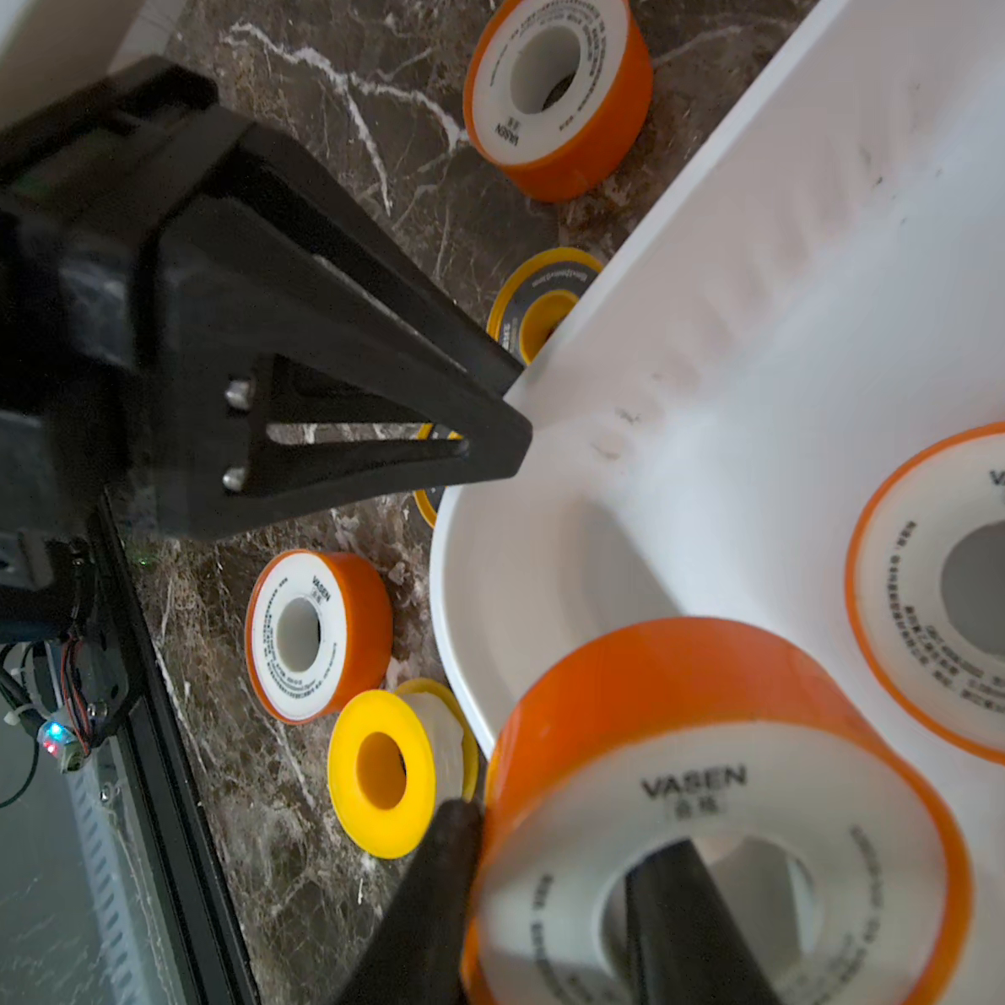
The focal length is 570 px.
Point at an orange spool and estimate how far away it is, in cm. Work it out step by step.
Location: (559, 75)
Edge pixels: (464, 101), (650, 101)
Size in pixels = 650 − 464 = 186 px
Real size ≈ 7.5 cm
Depth = focal length × real size ÷ size in pixels = 570 × 7.5 ÷ 186 = 23.0 cm
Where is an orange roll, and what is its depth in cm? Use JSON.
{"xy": [317, 606], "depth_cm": 24.8}
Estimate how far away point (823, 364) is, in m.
0.173
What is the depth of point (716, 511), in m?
0.186
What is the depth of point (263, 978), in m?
0.281
